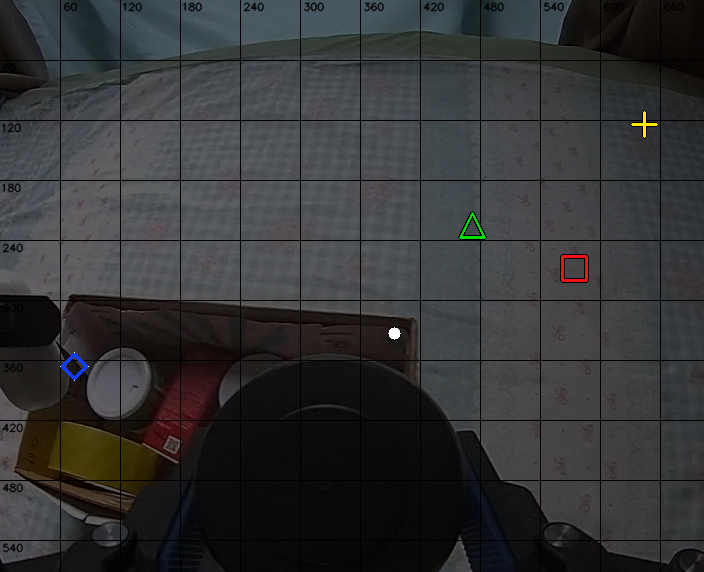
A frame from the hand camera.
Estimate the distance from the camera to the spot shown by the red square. ~17.2 inches.
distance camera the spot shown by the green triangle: ~18.8 inches.
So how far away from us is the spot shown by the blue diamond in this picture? ~15.0 inches.
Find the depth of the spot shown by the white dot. ~13.6 inches.
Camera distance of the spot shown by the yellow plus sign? ~20.7 inches.
